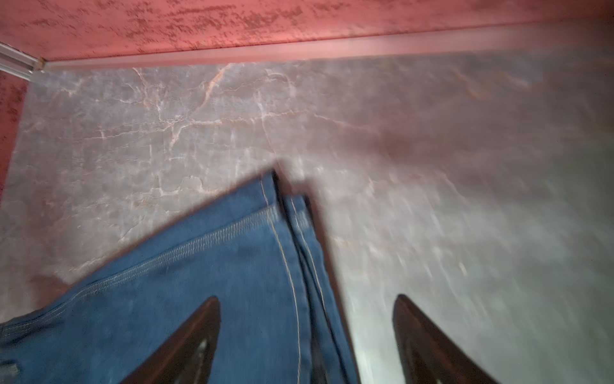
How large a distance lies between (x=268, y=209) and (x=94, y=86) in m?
0.35

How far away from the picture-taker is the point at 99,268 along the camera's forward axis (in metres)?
0.28

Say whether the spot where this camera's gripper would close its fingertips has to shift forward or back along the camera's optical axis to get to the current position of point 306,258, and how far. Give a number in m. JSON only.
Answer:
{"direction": "forward", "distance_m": 0.090}

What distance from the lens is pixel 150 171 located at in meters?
0.27

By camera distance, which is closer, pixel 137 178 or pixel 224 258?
pixel 224 258

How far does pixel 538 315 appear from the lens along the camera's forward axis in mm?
138

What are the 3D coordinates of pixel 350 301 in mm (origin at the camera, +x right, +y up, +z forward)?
(39, -87, 176)

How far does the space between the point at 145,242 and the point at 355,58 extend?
28.5 cm

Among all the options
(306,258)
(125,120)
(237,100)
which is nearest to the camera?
(306,258)

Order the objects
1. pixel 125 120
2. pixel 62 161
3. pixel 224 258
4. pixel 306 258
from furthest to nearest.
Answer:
pixel 62 161 > pixel 125 120 > pixel 224 258 > pixel 306 258

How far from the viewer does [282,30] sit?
0.723 feet

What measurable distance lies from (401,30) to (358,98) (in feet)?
0.21

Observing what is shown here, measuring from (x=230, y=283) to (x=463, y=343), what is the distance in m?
0.19

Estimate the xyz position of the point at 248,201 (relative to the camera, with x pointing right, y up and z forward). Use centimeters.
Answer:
(-5.0, -1.2, 20.2)

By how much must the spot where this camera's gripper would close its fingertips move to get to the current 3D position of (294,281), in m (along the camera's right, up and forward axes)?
(-0.006, -0.025, 0.090)

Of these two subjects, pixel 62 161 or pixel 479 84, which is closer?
pixel 479 84

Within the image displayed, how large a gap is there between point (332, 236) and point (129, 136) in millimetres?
289

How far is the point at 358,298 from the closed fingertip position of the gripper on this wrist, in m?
0.10

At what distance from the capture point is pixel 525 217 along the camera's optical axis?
0.477ft

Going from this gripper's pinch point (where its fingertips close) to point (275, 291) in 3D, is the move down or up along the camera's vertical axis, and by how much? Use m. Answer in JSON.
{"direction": "down", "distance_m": 0.036}

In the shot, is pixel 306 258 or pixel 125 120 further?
pixel 125 120

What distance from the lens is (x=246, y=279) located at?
0.20 metres

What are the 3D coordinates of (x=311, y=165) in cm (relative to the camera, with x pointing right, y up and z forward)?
(0.9, 1.9, 19.8)

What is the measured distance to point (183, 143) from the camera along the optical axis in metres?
0.25

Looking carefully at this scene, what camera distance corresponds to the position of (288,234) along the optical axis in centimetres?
18.5

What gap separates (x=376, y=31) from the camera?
0.19 meters

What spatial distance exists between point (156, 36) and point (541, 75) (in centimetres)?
38.9
